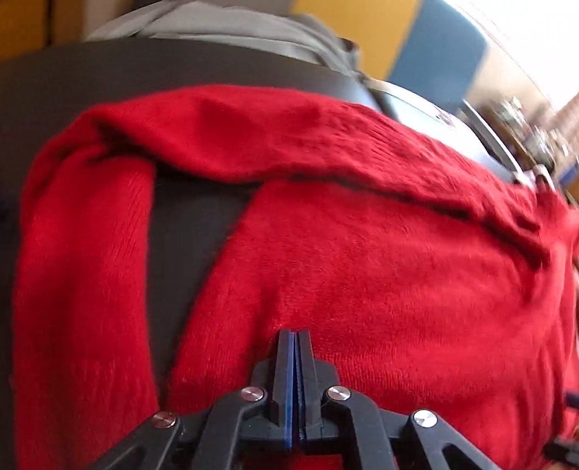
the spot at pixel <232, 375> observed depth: 107 millimetres
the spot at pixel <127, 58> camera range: 280 millimetres
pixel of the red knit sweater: <387, 255>
